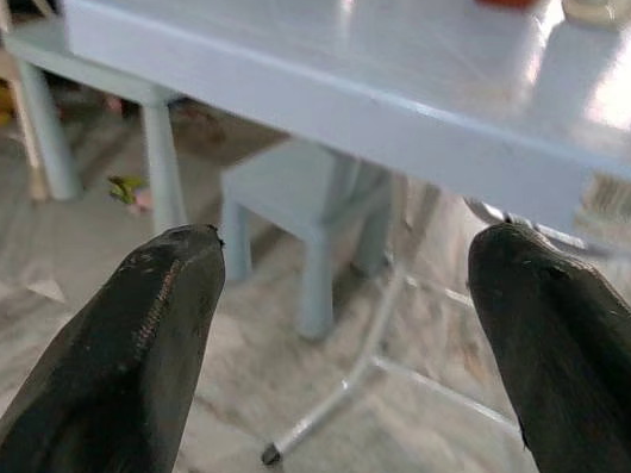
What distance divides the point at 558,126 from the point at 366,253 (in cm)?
95.3

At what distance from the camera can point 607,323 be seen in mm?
65

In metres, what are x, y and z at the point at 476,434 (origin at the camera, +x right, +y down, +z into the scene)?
(0.302, 0.369, 0.919)

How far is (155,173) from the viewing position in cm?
102.5

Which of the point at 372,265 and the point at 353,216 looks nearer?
the point at 353,216

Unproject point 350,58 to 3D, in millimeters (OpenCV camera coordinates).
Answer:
(21, -105, 284)

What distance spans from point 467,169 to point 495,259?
0.551 ft

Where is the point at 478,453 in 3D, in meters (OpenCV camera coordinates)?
(0.295, 0.393, 0.893)

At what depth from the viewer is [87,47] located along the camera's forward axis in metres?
0.35

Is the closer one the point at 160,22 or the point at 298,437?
the point at 160,22

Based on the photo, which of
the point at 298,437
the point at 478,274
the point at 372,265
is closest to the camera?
the point at 478,274

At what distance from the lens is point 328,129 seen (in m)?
0.28

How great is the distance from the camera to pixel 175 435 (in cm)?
7.6

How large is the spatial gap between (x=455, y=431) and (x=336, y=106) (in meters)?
0.82

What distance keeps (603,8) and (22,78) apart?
1.20m

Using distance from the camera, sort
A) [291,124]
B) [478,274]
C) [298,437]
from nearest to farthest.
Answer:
[478,274] → [291,124] → [298,437]

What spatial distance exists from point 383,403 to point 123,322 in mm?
954

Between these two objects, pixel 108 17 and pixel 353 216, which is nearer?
pixel 108 17

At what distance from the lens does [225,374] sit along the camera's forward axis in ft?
3.21

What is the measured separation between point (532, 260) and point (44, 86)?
1.33 metres

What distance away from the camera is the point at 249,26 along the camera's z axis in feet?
1.03

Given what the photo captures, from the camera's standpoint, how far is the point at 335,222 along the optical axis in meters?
0.90

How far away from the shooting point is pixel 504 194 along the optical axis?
0.810 feet
